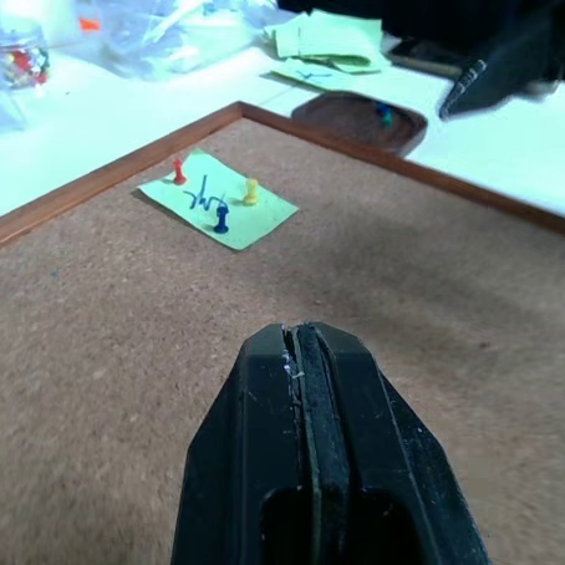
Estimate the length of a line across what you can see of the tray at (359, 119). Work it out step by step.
Actual size ≈ 9.8 cm
Endpoints: (303, 103), (423, 138)
Size in the image = sqrt((423 - 303)^2 + (138 - 103)^2) = 125 px
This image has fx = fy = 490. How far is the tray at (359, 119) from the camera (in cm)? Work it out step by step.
Distance from the camera = focal length * actual size / size in the image = 490 * 9.8 / 125 = 38.4 cm
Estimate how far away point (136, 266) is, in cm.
23.0
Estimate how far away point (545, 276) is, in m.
0.24
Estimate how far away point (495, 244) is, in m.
0.26
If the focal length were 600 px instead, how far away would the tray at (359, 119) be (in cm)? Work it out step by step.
Distance from the camera = focal length * actual size / size in the image = 600 * 9.8 / 125 = 47.0 cm
